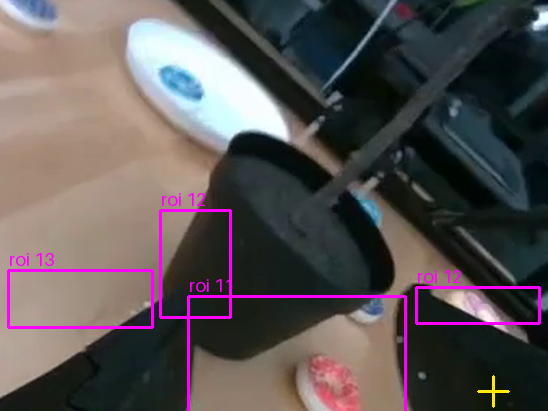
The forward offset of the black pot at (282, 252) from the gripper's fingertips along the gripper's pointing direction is 140mm.
